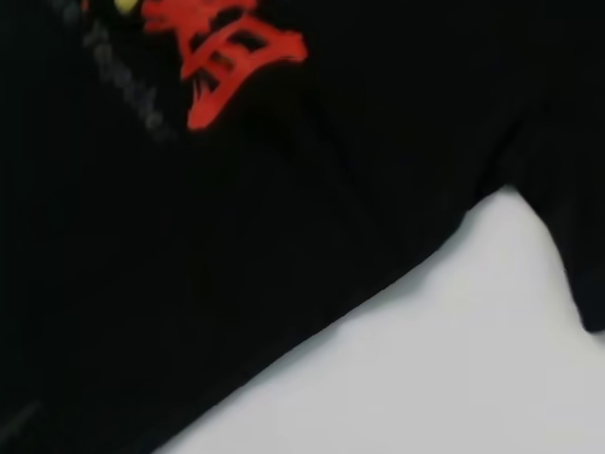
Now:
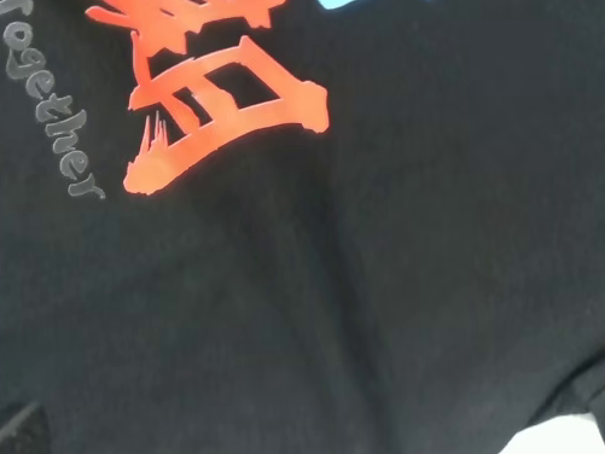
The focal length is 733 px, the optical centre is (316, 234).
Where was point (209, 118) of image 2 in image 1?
[233, 66]
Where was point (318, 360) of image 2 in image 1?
[333, 200]
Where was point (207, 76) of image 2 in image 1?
[226, 40]
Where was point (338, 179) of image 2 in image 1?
[319, 85]
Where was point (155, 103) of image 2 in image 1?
[197, 68]
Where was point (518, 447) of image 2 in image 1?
[470, 217]
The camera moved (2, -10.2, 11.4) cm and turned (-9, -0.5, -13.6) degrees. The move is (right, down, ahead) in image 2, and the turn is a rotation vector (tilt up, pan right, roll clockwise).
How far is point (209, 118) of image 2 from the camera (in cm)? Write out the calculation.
Match in image 1: (233, 66)
Lens distortion: small
With the camera's turn undone = (233, 66) rotated by (9, 0.5, 13.6) degrees = (293, -75)
Shift in y = -75 - 118 = -193 px
Pixels from centre = -75 - 234 = -309 px
Depth = (focal length × move down - pixels from centre × move ahead) / shift = (733 × (-10.2) - (-309) × 11.4) / (-193) = (-7476.6 - (-3522.6)) / (-193) = -3954 / (-193) = 20.5 cm
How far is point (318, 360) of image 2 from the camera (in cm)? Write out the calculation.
Match in image 1: (333, 200)
Lens distortion: small
With the camera's turn undone = (333, 200) rotated by (9, 0.5, 13.6) degrees = (361, 90)
Shift in y = 90 - 360 = -270 px
Pixels from centre = 90 - 234 = -144 px
Depth = (focal length × move down - pixels from centre × move ahead) / shift = (733 × (-10.2) - (-144) × 11.4) / (-270) = (-7476.6 - (-1641.6)) / (-270) = -5835 / (-270) = 21.6 cm
